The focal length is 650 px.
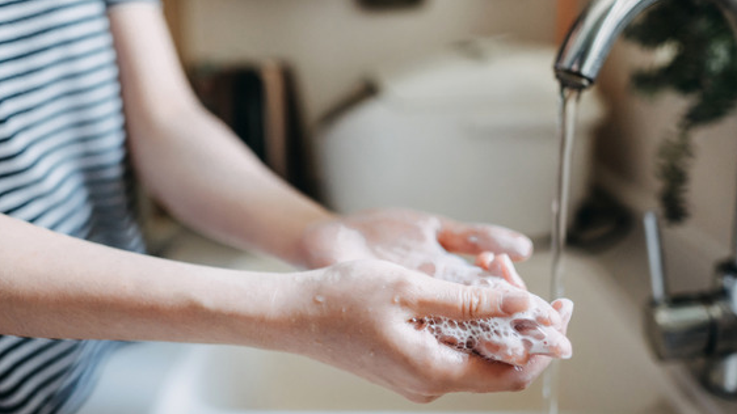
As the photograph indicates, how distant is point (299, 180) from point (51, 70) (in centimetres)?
68

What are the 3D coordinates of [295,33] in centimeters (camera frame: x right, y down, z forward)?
(-15, -35, 131)

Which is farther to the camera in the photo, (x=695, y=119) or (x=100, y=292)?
(x=695, y=119)

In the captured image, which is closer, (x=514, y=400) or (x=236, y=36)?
(x=514, y=400)

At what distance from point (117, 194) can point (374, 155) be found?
42 centimetres

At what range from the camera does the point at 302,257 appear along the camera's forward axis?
530 millimetres

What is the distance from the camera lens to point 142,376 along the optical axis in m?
0.64

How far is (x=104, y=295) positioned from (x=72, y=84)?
0.30 meters

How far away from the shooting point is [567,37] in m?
0.43

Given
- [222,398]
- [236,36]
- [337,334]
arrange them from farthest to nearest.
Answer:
[236,36] > [222,398] > [337,334]

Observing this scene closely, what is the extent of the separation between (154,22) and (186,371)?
0.36 m

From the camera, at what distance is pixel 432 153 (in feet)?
3.15

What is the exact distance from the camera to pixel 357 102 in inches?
40.7

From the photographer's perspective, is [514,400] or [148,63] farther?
[514,400]

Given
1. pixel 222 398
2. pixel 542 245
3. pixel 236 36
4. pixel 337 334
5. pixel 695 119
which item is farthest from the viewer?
pixel 236 36

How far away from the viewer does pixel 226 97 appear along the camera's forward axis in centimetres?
110

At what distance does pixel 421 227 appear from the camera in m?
0.50

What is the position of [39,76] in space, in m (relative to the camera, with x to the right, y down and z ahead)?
(-0.28, -0.11, 0.54)

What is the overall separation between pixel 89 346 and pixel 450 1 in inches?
38.7

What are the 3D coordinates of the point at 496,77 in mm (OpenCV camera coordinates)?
(181, -184, 941)

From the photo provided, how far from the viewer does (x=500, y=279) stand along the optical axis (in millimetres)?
438

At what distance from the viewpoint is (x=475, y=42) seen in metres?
1.08

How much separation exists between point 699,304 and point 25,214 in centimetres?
56
